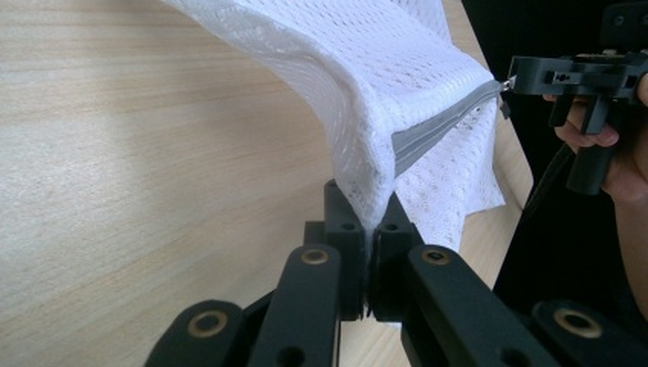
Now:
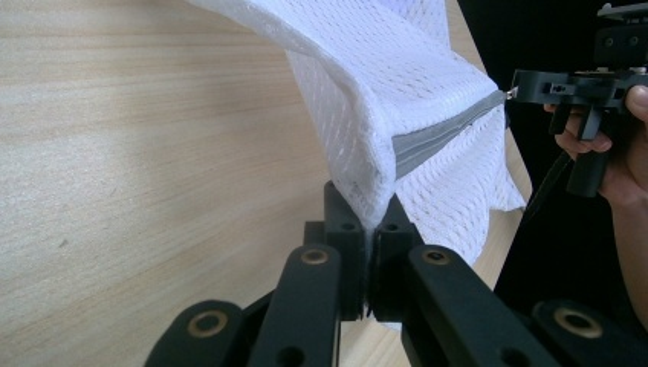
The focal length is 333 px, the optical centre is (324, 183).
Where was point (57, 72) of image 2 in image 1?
out of view
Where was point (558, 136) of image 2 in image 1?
[559, 129]
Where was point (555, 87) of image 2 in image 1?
[558, 77]
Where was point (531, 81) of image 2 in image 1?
[530, 70]
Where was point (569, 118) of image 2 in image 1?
[571, 108]
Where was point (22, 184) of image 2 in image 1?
out of view
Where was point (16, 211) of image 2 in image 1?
out of view
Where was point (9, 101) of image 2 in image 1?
out of view
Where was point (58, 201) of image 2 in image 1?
out of view
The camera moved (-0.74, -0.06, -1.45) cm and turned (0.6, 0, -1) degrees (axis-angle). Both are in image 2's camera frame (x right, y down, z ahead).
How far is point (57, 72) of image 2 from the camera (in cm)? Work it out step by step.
Same point in image 1: out of view, so can't triangulate
Estimated depth ≈ 10.0 cm
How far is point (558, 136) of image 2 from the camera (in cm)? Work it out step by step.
Same point in image 1: (559, 129)
Lens distortion: small
Without the rotation = (559, 129) rotated by (-0.6, 0, 1) degrees = (560, 137)
Parallax in x = 560 - 558 = 2 px, too small to triangulate
Estimated depth ≈ 30.7 cm
